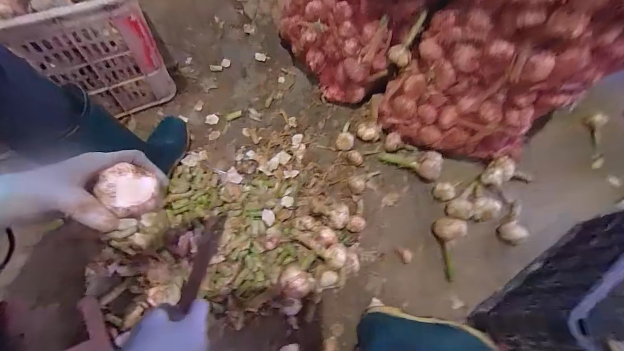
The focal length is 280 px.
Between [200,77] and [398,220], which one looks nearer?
[398,220]

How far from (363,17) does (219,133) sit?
1.443ft

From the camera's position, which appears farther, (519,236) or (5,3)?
(519,236)

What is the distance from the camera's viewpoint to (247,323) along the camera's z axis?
53.7cm

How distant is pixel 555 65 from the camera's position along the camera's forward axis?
50.4 centimetres

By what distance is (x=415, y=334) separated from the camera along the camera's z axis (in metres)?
0.492

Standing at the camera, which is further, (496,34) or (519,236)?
(519,236)

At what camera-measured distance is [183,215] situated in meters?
0.595

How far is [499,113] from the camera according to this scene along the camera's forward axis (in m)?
0.586

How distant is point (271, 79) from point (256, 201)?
38.3cm

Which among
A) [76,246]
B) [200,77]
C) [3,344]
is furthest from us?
[200,77]

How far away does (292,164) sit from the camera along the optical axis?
677mm

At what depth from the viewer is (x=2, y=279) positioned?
0.516 m

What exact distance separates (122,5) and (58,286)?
1.750ft

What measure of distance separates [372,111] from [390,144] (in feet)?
0.312

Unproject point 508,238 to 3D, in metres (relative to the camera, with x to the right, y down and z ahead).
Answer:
(0.438, 0.140, 0.621)

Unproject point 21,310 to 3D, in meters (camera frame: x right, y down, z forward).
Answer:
(-0.522, 0.241, 0.499)

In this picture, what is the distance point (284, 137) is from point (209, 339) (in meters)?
0.468

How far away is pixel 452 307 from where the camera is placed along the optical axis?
0.572 m

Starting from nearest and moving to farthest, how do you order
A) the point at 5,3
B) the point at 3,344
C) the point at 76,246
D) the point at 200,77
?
the point at 3,344 < the point at 5,3 < the point at 76,246 < the point at 200,77

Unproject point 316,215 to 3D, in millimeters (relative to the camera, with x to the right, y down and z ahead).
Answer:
(9, 88, 609)

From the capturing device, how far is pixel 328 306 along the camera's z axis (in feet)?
1.862

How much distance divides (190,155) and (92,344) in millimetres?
397
